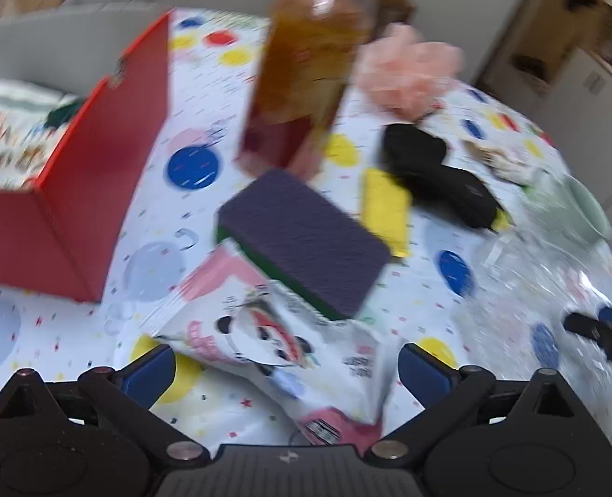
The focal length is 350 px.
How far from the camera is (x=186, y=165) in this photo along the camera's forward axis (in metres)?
0.264

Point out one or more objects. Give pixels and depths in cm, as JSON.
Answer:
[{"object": "red box", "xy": [44, 215], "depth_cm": 11.3}, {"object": "purple sponge", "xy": [300, 238], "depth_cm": 21.5}, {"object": "panda-print packet", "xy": [273, 341], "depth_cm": 15.7}]

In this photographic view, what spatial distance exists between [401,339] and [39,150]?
0.310 metres

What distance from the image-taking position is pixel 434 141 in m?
0.342

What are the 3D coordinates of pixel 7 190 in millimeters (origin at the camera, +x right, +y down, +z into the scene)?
(-114, -24, 96)

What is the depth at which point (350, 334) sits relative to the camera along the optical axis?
0.568 feet

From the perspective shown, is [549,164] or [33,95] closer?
[33,95]

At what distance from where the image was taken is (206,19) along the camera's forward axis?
0.438 metres

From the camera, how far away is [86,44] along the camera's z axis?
8.78 inches

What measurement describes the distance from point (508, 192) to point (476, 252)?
0.468ft

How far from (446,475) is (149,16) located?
0.319 metres

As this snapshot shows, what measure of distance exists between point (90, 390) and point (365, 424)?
12.0 centimetres

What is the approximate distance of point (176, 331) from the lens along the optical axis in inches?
6.14

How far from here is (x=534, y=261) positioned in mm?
319

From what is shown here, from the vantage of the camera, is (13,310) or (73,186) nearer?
(73,186)

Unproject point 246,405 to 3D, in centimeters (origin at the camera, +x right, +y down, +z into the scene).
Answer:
(-3.2, 8.7, 17.7)

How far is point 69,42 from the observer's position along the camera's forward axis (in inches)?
8.54

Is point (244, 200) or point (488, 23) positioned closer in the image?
point (244, 200)
